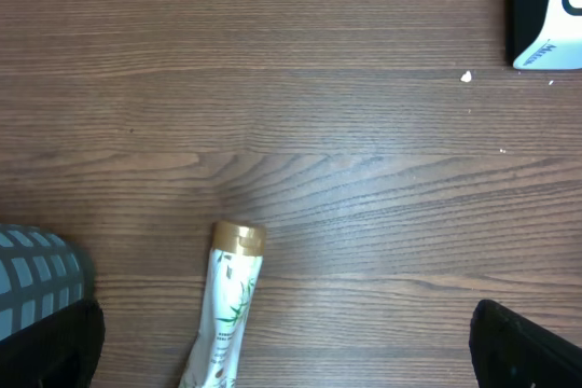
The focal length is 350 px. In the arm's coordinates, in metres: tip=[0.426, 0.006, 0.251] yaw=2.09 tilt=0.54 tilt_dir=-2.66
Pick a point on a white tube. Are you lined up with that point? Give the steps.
White tube: pixel (239, 238)
Where the gripper would land: (276, 250)
Offset right in the picture ~ -0.032 m
Offset up in the picture ~ 0.013 m
Picture right, in the arm's axes = (cos(yaw), sin(yaw)) = (cos(2.09), sin(2.09)) = (-0.496, 0.868)
Picture up, in the arm's axes = (-sin(yaw), cos(yaw)) = (-0.868, -0.496)
Move = offset right * picture right + offset up * picture up = -0.032 * (-0.496, 0.868) + 0.013 * (-0.868, -0.496) = (0.005, -0.034) m
Goal = tip + move = (0.426, 0.006) + (0.005, -0.034) = (0.431, -0.028) m
Length of the move = sqrt(0.005**2 + (-0.034)**2) = 0.034 m
Lined up (within 0.02 m)? 0.034 >= 0.02, so no
